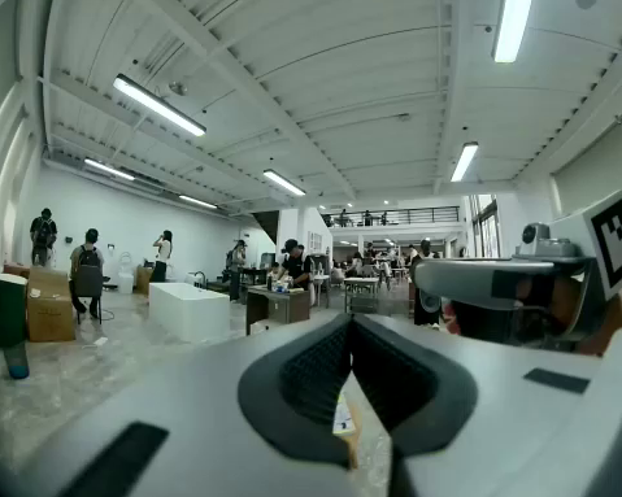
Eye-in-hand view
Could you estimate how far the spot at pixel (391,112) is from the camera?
The camera is 1.851 m from the spot at pixel (391,112).
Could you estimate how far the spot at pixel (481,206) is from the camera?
The camera is 4.167 m from the spot at pixel (481,206).
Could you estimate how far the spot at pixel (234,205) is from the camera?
The camera is 5.476 m from the spot at pixel (234,205).
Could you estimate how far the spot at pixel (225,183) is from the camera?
The camera is 4.589 m from the spot at pixel (225,183).
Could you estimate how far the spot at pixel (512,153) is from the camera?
The camera is 2.005 m from the spot at pixel (512,153).
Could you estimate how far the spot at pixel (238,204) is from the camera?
The camera is 5.449 m from the spot at pixel (238,204).
